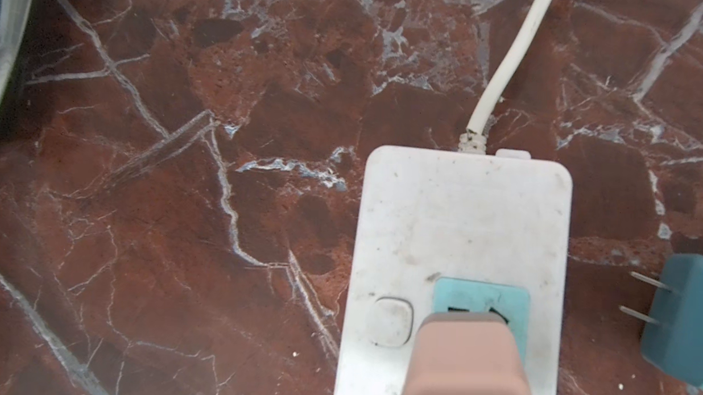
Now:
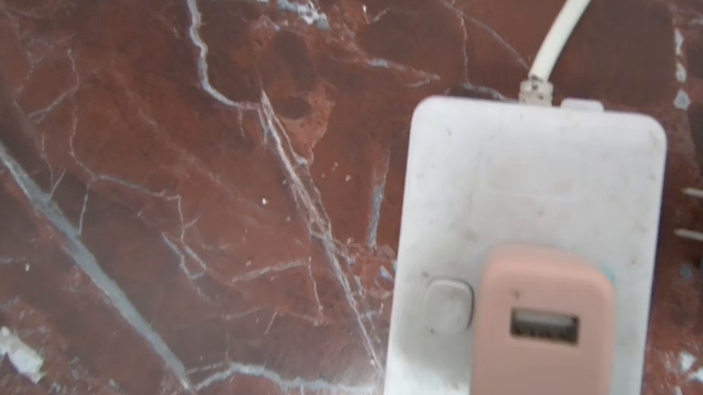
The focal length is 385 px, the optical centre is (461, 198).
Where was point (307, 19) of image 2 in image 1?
[327, 183]
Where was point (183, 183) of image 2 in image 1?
[217, 343]
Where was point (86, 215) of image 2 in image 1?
[122, 382]
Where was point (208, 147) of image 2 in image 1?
[240, 307]
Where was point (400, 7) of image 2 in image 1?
hidden
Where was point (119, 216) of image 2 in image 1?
[155, 380]
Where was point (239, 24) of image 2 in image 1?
[266, 192]
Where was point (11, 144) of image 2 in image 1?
[50, 317]
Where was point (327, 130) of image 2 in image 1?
hidden
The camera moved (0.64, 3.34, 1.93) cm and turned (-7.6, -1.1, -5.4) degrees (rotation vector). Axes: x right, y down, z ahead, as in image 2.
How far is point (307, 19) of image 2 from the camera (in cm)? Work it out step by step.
Match in image 1: (327, 183)
Lens distortion: small, but non-square pixels can throw off triangulation
Depth ≈ 16.0 cm
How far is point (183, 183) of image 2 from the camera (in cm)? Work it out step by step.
Match in image 1: (217, 343)
Lens distortion: small, but non-square pixels can throw off triangulation
Depth ≈ 16.5 cm
